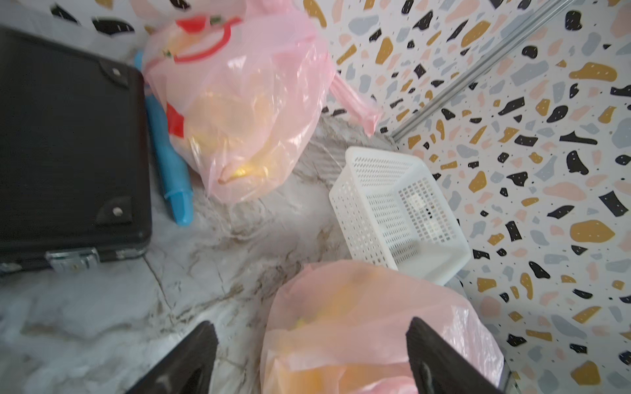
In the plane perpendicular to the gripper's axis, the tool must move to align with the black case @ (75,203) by 8 inches left and 0 inches up.
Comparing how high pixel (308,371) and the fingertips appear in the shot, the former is lower.
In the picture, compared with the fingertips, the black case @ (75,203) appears higher.
